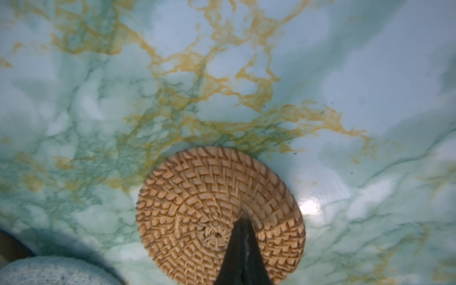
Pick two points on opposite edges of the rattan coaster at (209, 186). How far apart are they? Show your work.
Actual size ~ 10.0 cm
Edge pixels: (136, 217), (301, 214)
Apparent size = sqrt((301 - 136)**2 + (217 - 214)**2) = 165 px
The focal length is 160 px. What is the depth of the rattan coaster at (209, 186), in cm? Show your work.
Distance from the camera = focal length * actual size / apparent size = 160 * 10.0 / 165 = 9.7 cm
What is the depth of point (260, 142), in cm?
8.6
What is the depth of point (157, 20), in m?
0.077
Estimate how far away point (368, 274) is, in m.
0.101
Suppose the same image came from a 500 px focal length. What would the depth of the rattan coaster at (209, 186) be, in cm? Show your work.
Distance from the camera = focal length * actual size / apparent size = 500 * 10.0 / 165 = 30.3 cm
